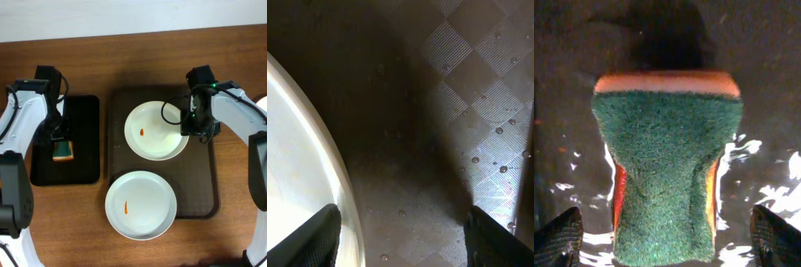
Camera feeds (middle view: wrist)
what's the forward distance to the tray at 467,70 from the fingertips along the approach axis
approximately 1.1 cm
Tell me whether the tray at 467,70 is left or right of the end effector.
right
